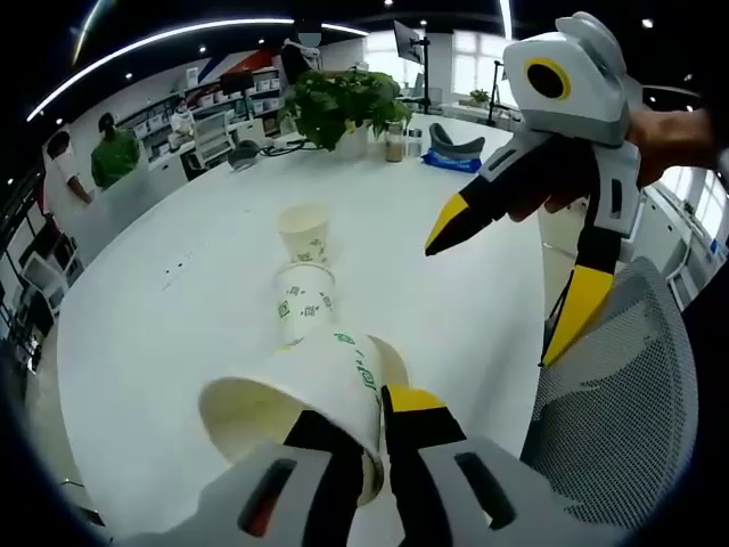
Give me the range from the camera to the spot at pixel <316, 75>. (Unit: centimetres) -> roughly 52.3 cm
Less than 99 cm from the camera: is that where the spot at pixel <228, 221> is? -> yes
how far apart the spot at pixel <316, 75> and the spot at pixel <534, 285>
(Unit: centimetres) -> roughly 76.3 cm
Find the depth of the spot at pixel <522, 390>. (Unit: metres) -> roughly 0.203 m
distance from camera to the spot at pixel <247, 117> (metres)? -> roughly 2.945 m
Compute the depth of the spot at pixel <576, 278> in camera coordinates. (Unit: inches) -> roughly 3.2 in
